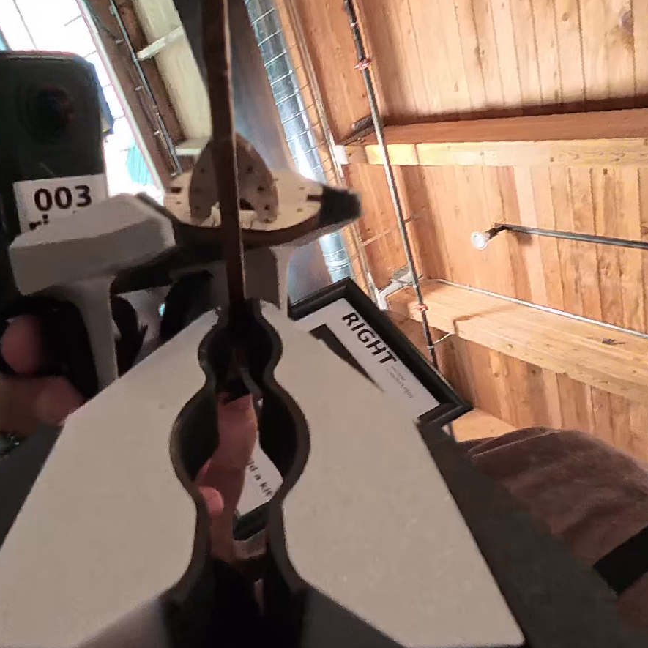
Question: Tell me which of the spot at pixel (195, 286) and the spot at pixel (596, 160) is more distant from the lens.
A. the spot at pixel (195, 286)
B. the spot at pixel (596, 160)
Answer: B

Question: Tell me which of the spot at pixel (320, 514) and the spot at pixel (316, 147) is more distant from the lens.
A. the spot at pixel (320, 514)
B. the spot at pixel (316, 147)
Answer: B

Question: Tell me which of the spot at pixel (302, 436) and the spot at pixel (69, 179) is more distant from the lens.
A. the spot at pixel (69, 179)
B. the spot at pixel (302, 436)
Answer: A

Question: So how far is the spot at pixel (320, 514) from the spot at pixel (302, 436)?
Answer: 0.7 in.

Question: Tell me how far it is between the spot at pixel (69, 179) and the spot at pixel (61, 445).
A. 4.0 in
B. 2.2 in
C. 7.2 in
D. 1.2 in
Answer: C

